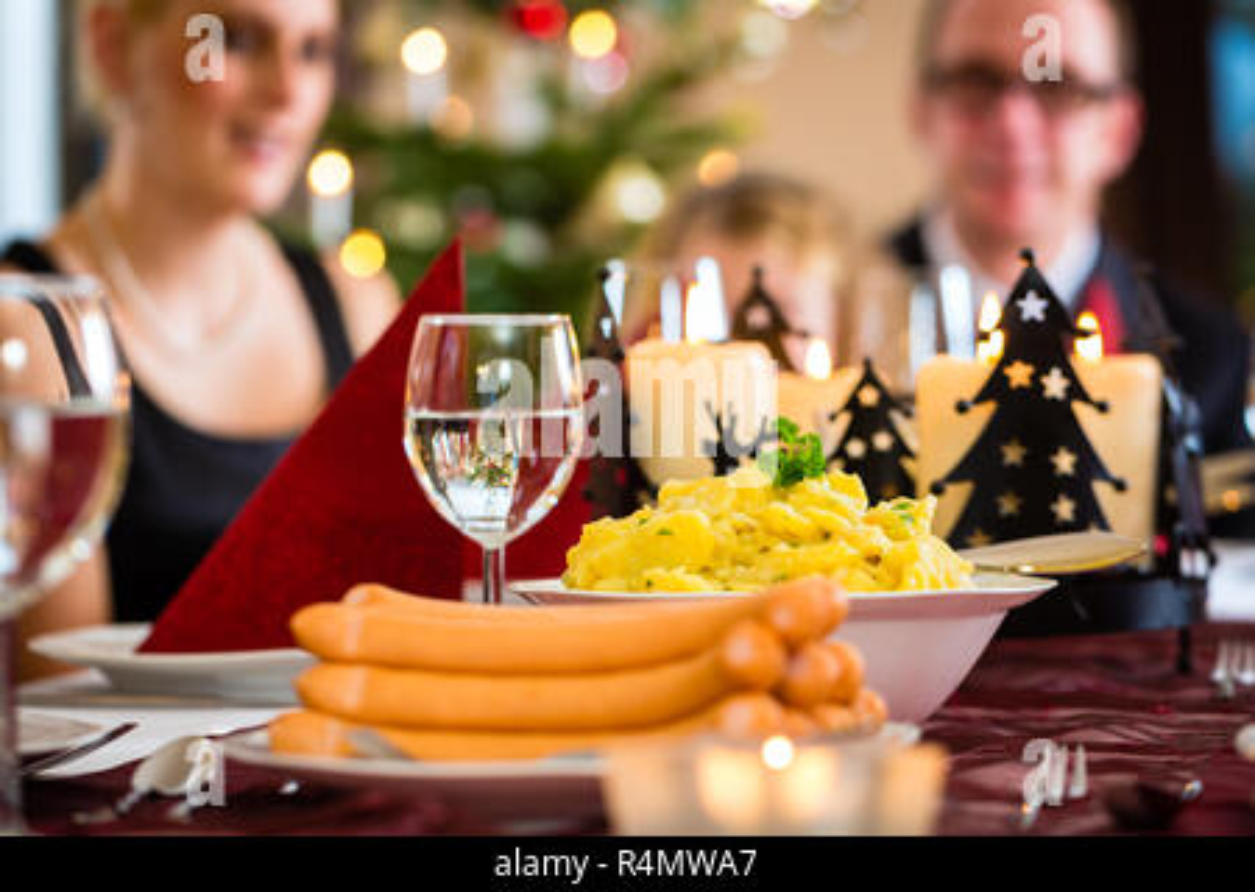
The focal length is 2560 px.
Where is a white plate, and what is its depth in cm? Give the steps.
Position in the image: (464, 779)
Edges: (224, 751), (916, 740)
Size in the image = √((916 - 224)² + (751 - 740)²) = 692 px
Real size ≈ 24.9 cm
Depth = focal length × real size / size in the image = 2560 × 24.9 / 692 = 92.1 cm
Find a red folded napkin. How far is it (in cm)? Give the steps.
Position in the image: (347, 511)
Edges: (146, 650), (464, 305)
Size in the image = √((464 - 146)² + (650 - 305)²) = 469 px
Real size ≈ 24.6 cm
Depth = focal length × real size / size in the image = 2560 × 24.6 / 469 = 134.3 cm
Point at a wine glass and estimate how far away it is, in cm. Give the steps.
Position in the image: (495, 425)
Edges: (492, 603), (495, 316)
Size in the image = √((495 - 492)² + (603 - 316)²) = 287 px
Real size ≈ 12.7 cm
Depth = focal length × real size / size in the image = 2560 × 12.7 / 287 = 113.3 cm
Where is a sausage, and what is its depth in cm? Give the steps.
Position in the image: (514, 631)
Edges: (297, 636), (759, 609)
Size in the image = √((759 - 297)² + (636 - 609)²) = 463 px
Real size ≈ 17.2 cm
Depth = focal length × real size / size in the image = 2560 × 17.2 / 463 = 95.1 cm
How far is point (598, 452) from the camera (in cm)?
132.5
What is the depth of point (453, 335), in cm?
112.7
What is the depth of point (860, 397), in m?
1.36
